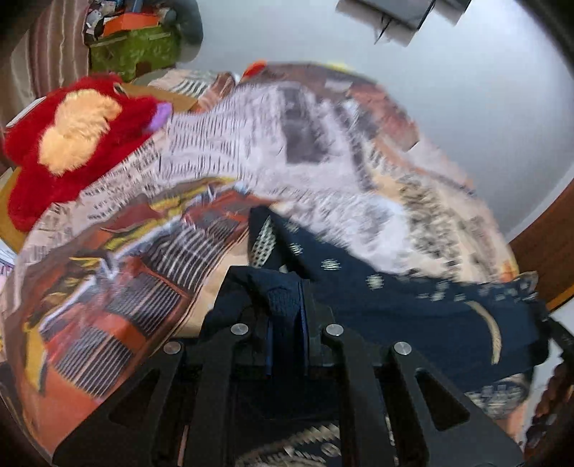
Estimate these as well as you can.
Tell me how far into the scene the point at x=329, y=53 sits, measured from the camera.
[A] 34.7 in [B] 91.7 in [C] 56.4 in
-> A
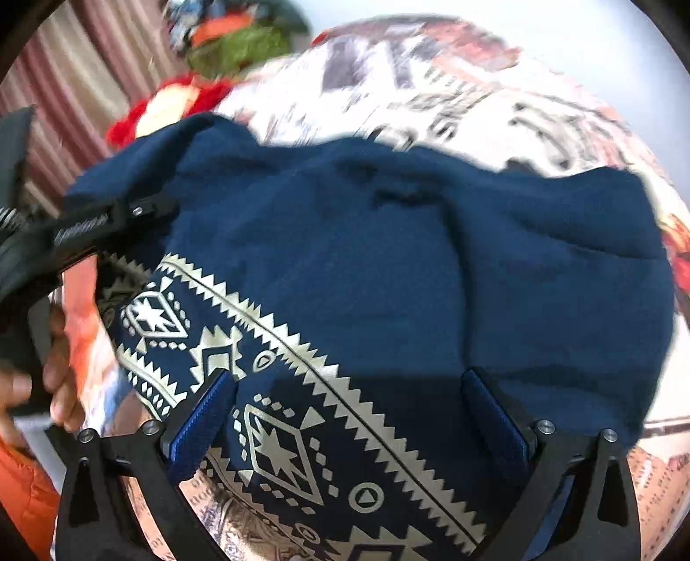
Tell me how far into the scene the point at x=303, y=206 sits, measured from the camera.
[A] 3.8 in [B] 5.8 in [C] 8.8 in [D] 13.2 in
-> B
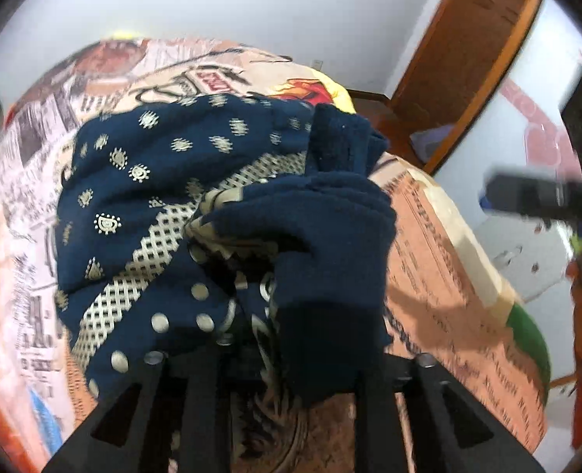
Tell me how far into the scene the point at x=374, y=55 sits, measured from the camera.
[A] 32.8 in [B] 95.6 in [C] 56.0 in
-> C
